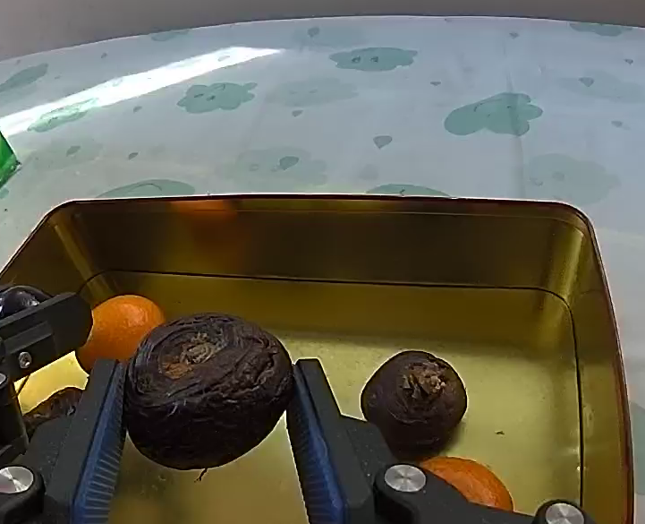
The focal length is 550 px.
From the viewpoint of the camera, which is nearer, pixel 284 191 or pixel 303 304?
pixel 303 304

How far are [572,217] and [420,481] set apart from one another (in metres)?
0.139

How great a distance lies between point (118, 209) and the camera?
0.236m

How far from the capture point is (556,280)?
21.1 cm

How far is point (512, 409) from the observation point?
190 mm

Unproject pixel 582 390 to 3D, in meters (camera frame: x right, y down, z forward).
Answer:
(0.099, 0.048, 0.187)

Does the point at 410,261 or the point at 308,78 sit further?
the point at 308,78

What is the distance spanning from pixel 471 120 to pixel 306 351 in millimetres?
188

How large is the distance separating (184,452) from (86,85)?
1.510ft

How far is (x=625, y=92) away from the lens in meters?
0.326

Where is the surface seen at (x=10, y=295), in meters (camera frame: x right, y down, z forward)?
(-0.102, 0.012, 0.161)

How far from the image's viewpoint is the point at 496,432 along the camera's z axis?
0.608 feet

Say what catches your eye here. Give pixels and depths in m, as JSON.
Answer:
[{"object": "large wrinkled dark-brown fruit", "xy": [207, 389], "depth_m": 0.104}, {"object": "smaller brown fruit", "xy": [415, 400], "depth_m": 0.178}]

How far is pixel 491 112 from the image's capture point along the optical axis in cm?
32.8

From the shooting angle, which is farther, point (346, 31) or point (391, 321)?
point (346, 31)

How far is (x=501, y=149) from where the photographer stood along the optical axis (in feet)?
0.986

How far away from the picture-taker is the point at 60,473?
0.075 meters

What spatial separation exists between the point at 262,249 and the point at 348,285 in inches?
1.61
